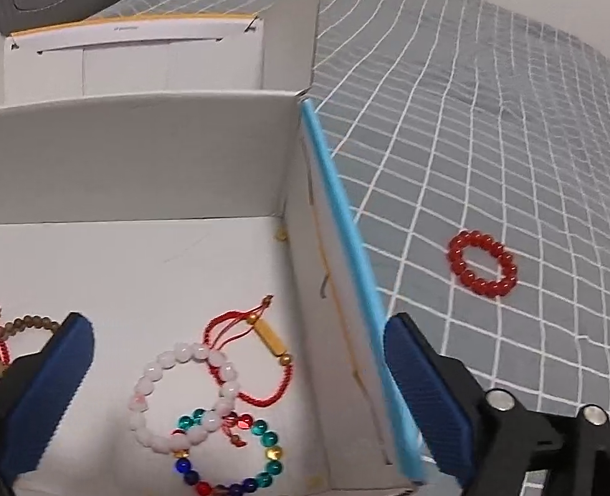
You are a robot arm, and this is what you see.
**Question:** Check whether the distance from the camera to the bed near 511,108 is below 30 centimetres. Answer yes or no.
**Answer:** No.

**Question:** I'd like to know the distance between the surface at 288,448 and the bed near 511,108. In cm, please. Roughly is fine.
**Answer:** 63

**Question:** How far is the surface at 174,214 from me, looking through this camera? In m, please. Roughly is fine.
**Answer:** 0.30

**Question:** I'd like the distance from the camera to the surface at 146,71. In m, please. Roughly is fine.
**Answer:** 0.40

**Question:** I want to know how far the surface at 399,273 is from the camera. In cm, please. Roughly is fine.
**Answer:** 31

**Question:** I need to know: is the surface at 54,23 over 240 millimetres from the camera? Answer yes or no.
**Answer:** Yes.

